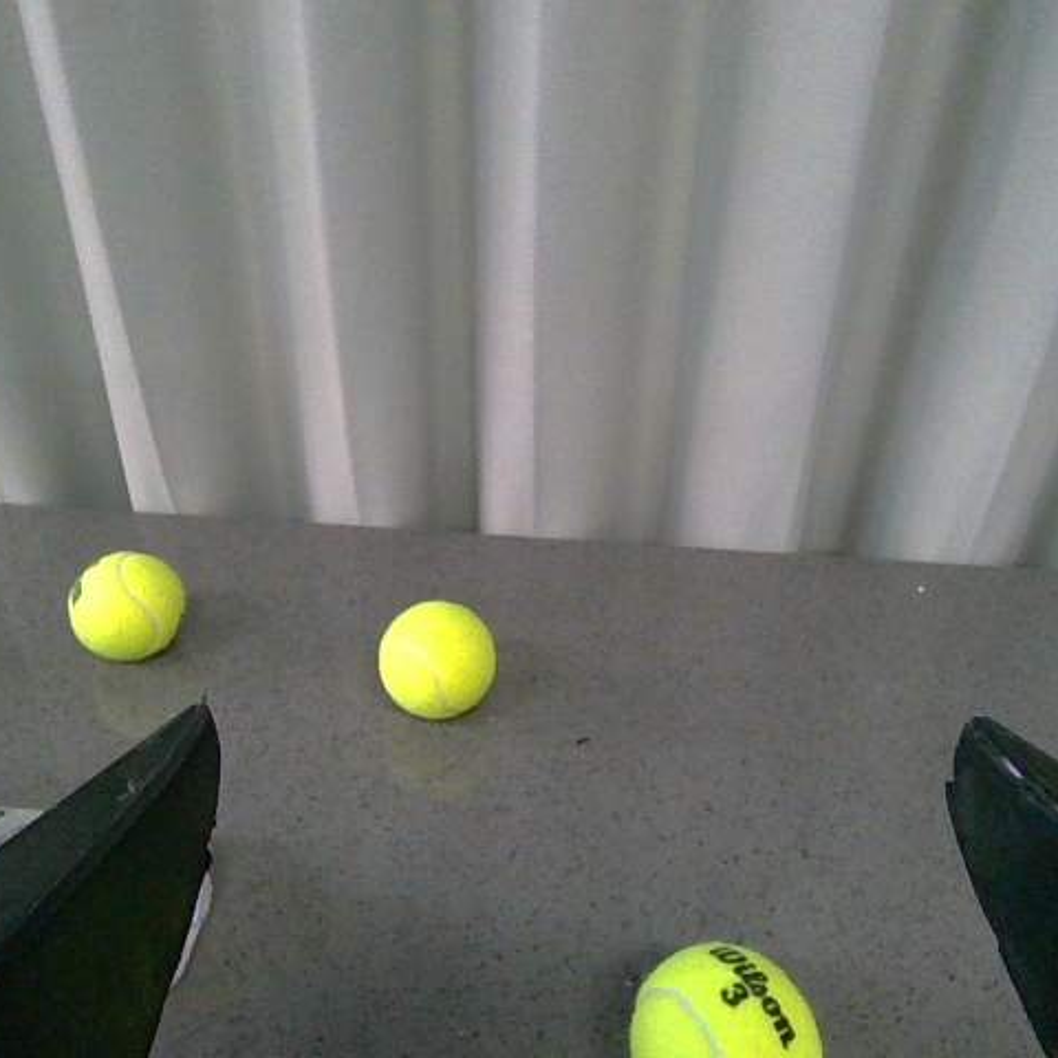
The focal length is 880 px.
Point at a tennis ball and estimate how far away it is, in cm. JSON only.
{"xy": [715, 1001], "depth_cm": 31.1}
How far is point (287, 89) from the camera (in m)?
0.559
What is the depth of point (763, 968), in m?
0.325
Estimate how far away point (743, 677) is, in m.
0.565
